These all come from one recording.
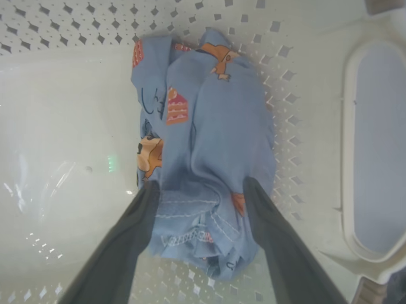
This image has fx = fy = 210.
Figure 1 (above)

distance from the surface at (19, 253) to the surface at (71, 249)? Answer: 0.048m
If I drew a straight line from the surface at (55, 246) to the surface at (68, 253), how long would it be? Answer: 0.014m
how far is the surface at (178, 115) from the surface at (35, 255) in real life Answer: 0.218m
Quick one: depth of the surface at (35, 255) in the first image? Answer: 0.210m
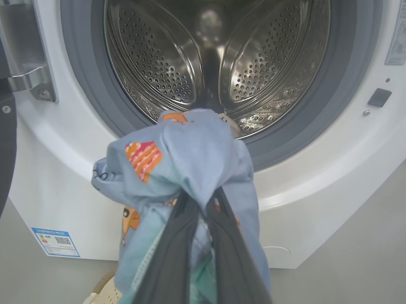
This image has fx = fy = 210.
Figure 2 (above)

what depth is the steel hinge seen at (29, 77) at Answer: 0.197m
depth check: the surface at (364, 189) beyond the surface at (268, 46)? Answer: no
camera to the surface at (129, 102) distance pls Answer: 0.295m
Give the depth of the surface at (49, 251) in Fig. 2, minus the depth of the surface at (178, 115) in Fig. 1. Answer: 0.310m
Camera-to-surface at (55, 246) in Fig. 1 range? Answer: 0.216m
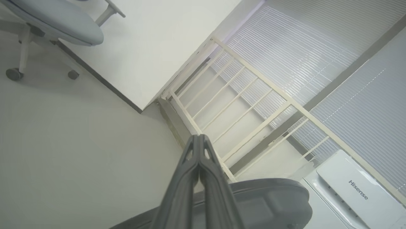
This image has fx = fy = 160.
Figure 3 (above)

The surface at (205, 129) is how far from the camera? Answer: 1.435m
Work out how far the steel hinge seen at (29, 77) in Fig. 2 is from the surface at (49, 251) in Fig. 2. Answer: 0.388m
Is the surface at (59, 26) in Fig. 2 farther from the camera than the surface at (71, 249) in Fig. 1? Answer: no
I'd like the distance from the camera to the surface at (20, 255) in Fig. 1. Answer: 0.205m
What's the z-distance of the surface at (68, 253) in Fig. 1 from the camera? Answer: 0.217m
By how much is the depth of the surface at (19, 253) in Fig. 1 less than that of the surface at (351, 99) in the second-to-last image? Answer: 0.039m
